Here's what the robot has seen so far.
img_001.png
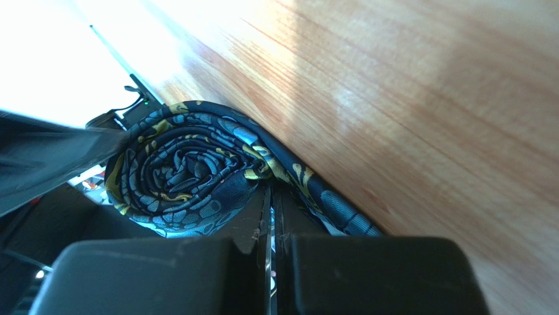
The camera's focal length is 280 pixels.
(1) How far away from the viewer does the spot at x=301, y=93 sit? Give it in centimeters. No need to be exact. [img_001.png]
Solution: Maybe 7 centimetres.
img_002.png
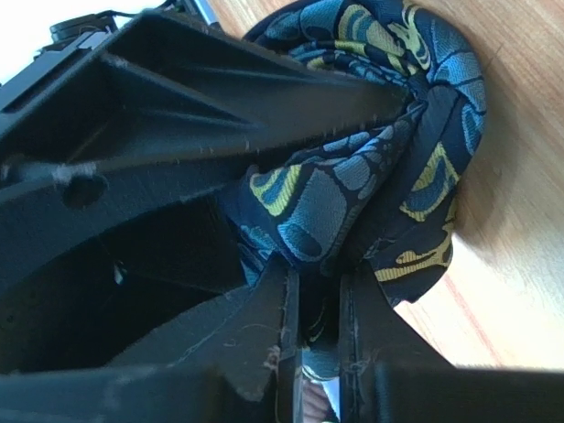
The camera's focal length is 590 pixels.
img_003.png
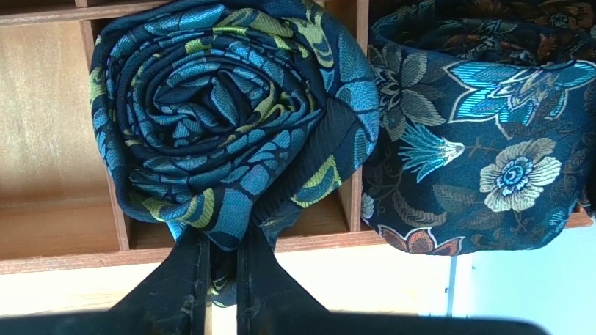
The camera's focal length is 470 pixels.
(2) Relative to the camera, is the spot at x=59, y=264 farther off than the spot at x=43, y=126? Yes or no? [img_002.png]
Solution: yes
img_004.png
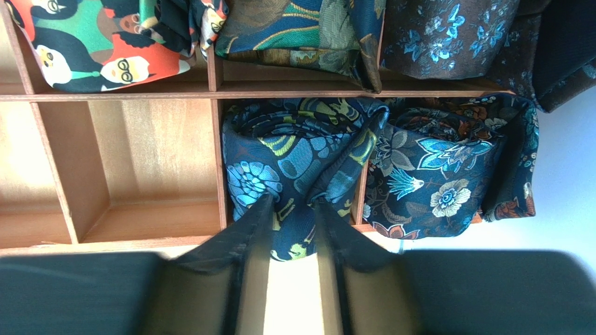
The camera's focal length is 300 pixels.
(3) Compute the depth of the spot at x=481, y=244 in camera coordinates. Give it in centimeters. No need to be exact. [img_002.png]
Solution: Roughly 16 centimetres.
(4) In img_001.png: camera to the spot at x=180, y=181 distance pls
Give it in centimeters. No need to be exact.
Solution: It's roughly 15 centimetres from the lens.
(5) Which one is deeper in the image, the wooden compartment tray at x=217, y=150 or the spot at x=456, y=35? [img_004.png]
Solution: The wooden compartment tray at x=217, y=150 sits farther back.
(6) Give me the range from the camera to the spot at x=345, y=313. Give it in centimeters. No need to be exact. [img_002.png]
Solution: 10 centimetres or so.
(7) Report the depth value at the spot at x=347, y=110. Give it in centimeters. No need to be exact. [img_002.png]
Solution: It's roughly 13 centimetres from the lens.
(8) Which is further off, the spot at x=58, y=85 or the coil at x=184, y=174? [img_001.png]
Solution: The spot at x=58, y=85 is further.
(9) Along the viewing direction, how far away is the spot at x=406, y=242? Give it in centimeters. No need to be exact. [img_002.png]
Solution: Depth: 14 centimetres.
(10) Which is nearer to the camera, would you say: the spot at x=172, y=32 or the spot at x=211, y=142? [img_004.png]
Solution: That's the spot at x=172, y=32.
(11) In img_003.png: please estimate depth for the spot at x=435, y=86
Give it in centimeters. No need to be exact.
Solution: 14 centimetres.
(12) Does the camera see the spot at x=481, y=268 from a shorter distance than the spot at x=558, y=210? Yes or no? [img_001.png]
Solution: no
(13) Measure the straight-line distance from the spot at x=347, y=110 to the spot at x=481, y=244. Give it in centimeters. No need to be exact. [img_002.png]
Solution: Around 6 centimetres, point to point.
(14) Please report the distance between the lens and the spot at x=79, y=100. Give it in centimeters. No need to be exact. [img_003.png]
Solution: Looks like 19 centimetres.
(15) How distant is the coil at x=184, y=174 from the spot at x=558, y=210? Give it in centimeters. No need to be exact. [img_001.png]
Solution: Roughly 14 centimetres in a straight line.
